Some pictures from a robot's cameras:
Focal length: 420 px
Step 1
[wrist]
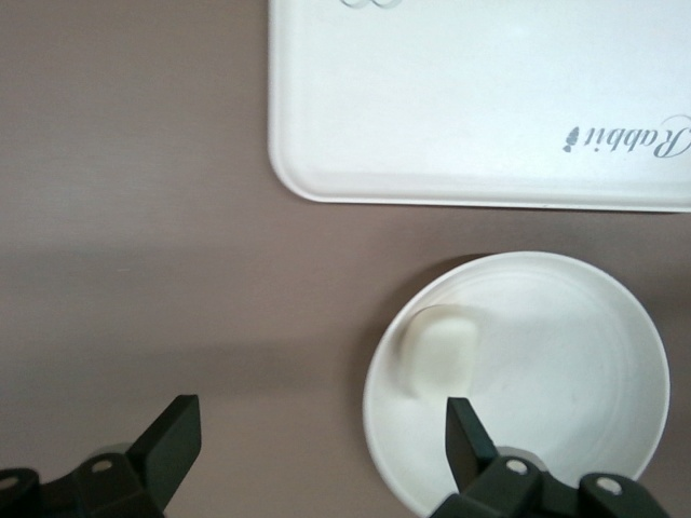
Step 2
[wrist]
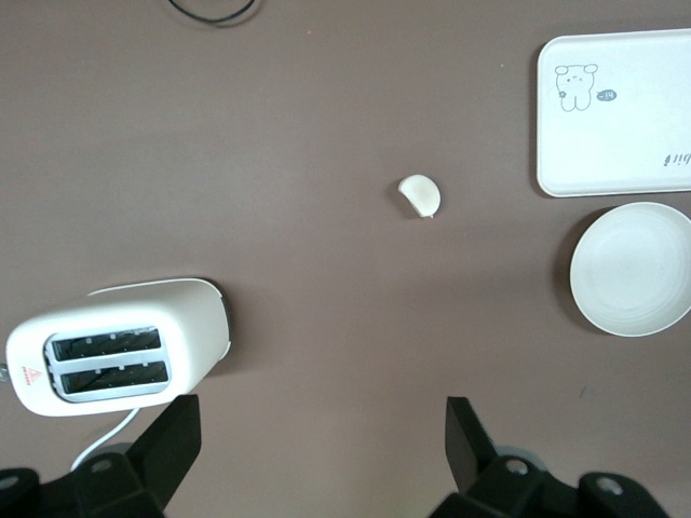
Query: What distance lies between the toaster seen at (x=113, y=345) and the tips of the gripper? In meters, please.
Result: About 0.446 m from the toaster seen at (x=113, y=345).
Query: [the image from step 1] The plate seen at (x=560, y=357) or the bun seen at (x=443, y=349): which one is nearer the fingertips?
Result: It's the bun.
